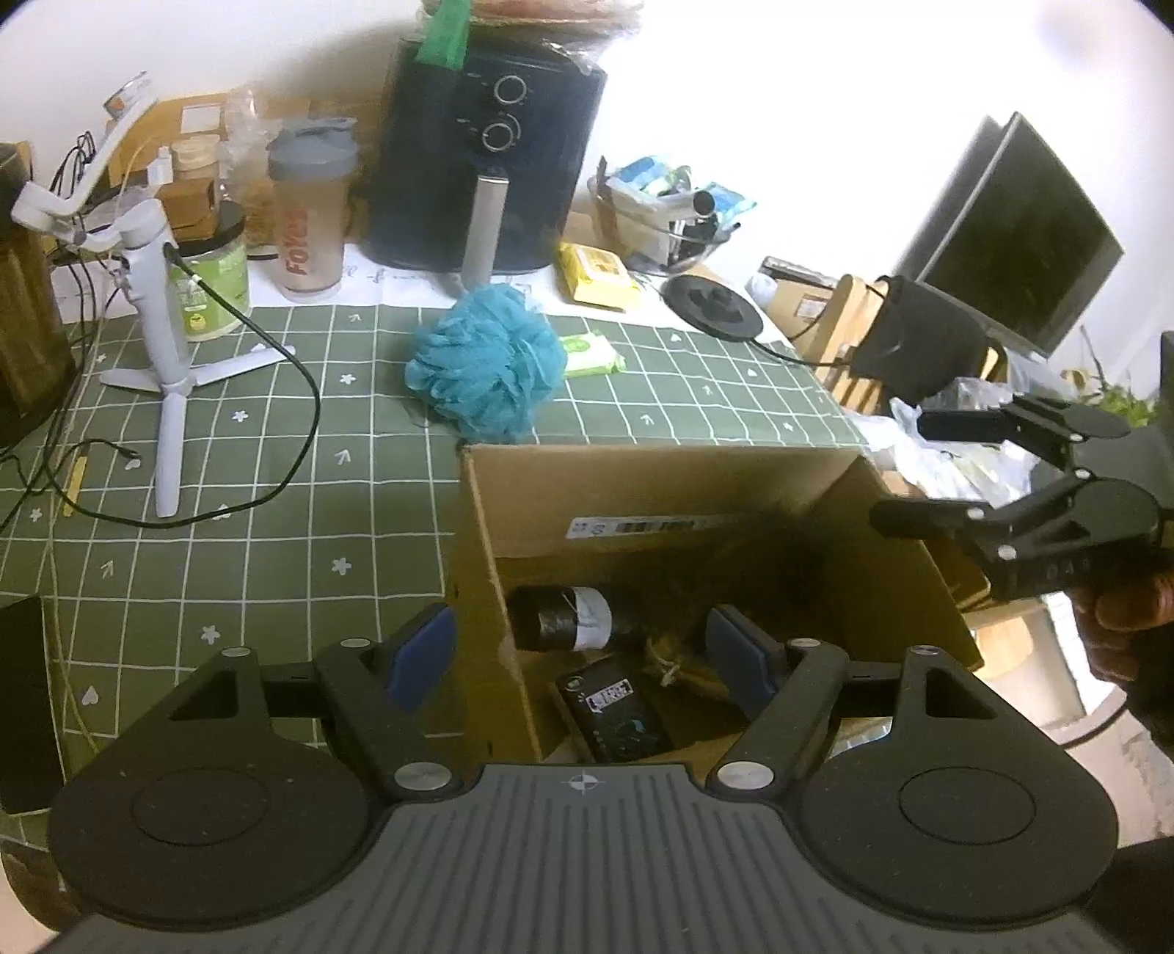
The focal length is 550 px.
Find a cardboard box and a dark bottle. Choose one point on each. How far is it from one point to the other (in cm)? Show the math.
Cardboard box: pixel (792, 528), depth ≈ 37.2 cm
Dark bottle: pixel (548, 617), depth ≈ 33.0 cm
Gap across the image ≈ 17.9 cm
Depth gap = 37.2 - 33.0 = 4.2 cm
Total distance = √(gap across the image² + depth gap²) = √(17.9² + 4.2²) = 18.4 cm
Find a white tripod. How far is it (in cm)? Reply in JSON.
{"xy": [148, 260], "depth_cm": 26.1}
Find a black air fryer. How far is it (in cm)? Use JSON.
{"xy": [499, 130], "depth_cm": 47.0}
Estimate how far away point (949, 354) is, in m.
0.744
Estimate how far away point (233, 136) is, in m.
0.518
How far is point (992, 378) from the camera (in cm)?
78.3
